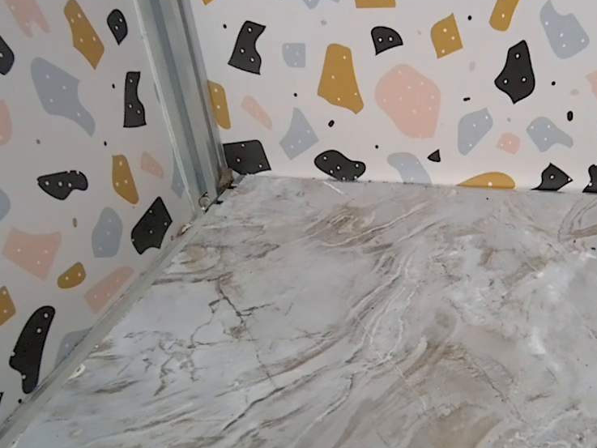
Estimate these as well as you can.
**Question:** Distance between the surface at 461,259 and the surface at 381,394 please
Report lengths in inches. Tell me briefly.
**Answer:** Approximately 5.1 inches.

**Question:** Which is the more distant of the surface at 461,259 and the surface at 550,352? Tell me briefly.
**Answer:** The surface at 461,259, I'd say.

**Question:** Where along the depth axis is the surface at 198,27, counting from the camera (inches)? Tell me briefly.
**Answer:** 20.1 inches.

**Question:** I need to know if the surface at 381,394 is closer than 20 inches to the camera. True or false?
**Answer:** True

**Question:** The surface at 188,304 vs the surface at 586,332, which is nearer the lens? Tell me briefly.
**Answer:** It's the surface at 586,332.

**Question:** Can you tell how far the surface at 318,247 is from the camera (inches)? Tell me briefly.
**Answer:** 15.8 inches.

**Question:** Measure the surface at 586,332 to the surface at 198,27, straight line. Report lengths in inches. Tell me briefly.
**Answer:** About 15.5 inches, straight-line.

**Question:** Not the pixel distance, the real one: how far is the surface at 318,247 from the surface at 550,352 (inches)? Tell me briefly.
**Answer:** Roughly 7.1 inches.

